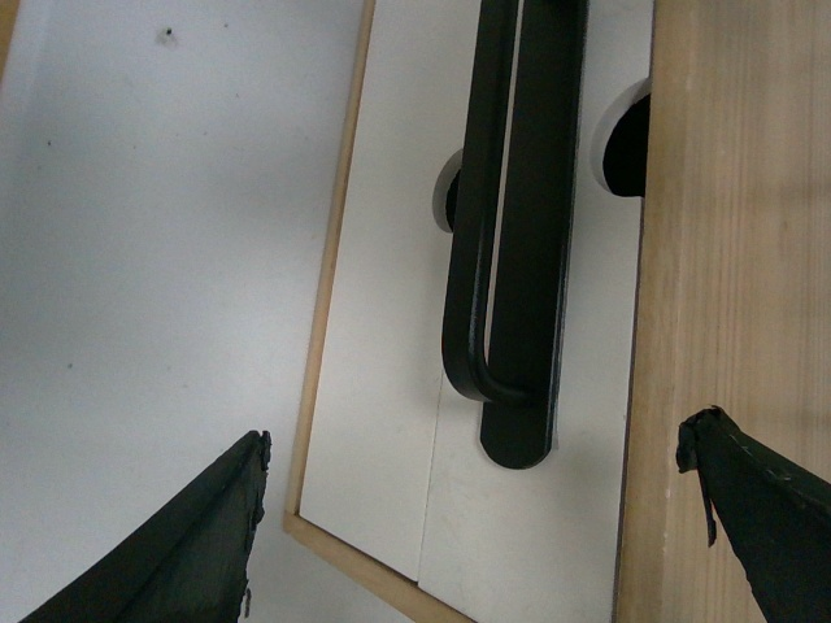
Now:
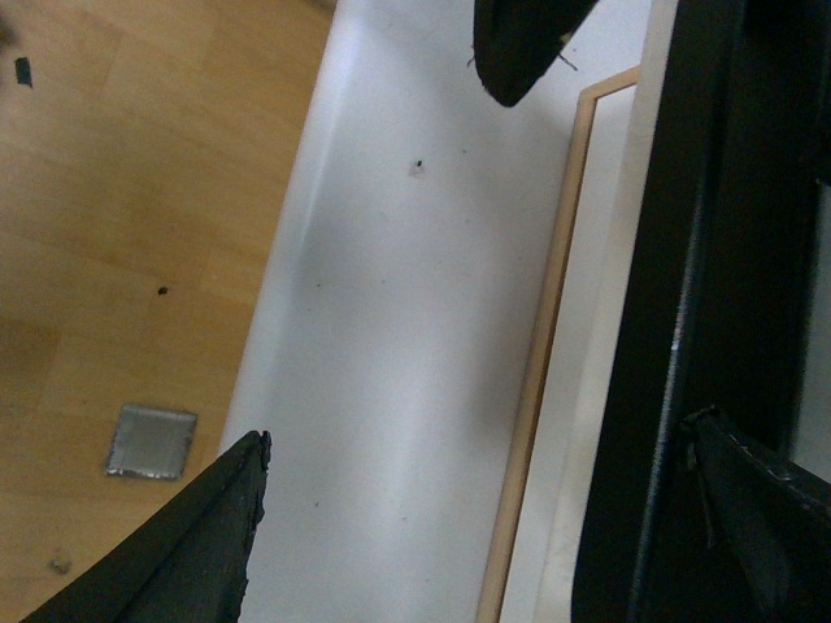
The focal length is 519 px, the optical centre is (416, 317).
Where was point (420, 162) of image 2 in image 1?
[169, 30]
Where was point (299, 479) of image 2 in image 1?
[45, 338]
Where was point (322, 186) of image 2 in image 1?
[44, 43]
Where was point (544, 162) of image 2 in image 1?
[328, 44]
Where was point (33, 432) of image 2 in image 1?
out of view
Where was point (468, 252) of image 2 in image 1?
[239, 125]
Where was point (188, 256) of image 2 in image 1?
hidden
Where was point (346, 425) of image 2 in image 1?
[100, 286]
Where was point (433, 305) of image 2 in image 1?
[200, 174]
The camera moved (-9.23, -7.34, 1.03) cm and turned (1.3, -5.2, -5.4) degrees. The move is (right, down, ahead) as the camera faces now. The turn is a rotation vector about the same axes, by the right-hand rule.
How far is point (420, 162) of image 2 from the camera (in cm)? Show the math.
Same point in image 1: (169, 30)
Lens distortion: small
Corrected for the turn = (169, 30) rotated by (-1.3, 5.2, 5.4) degrees = (253, 36)
Parallax in x = 253 − 420 = -167 px
Pixels from centre = 253 − 416 = -163 px
Depth = (focal length × move right − pixels from centre × move ahead) / parallax = (519 × (-9.23) − (-163) × 1.03) / (-167) = (-4790.37 − (-167.89)) / (-167) = -4622.48 / (-167) = 27.7 cm
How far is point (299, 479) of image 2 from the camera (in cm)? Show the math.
Same point in image 1: (45, 338)
Lens distortion: small
Corrected for the turn = (45, 338) rotated by (-1.3, 5.2, 5.4) degrees = (111, 317)
Parallax in x = 111 − 299 = -188 px
Pixels from centre = 111 − 416 = -305 px
Depth = (focal length × move right − pixels from centre × move ahead) / parallax = (519 × (-9.23) − (-305) × 1.03) / (-188) = (-4790.37 − (-314.15)) / (-188) = -4476.22 / (-188) = 23.8 cm
